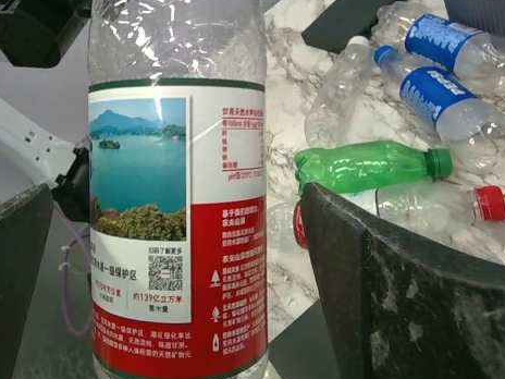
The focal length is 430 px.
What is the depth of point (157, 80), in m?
0.121
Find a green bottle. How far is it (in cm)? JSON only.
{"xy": [360, 167], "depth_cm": 45.6}
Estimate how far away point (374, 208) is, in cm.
40.4
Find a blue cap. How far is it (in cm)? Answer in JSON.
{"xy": [382, 50], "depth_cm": 57.5}
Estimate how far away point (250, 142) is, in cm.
12.8
